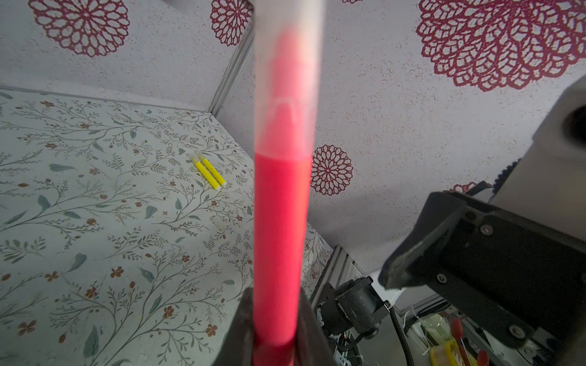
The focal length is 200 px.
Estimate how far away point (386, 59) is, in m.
0.590
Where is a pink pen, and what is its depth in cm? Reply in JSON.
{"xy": [287, 38], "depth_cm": 4.1}
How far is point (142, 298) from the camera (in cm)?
30.9
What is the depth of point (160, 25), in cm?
56.1
